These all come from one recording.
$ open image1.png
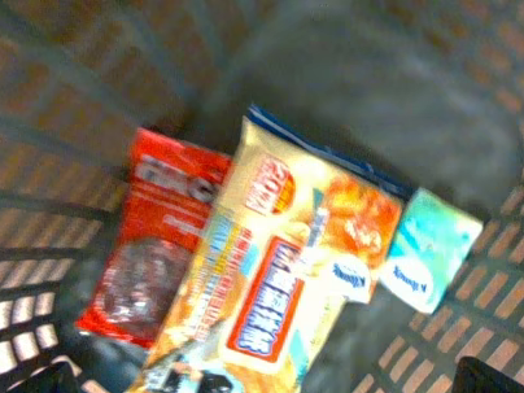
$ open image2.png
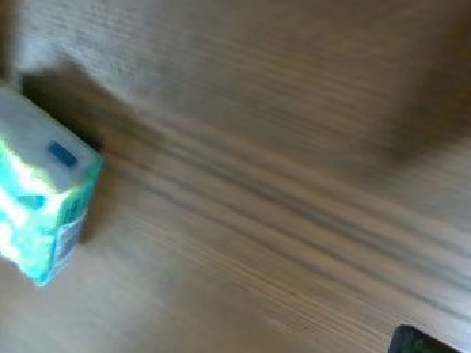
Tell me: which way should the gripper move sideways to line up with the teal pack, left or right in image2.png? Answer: Left.
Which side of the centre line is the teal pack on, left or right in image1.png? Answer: Right.
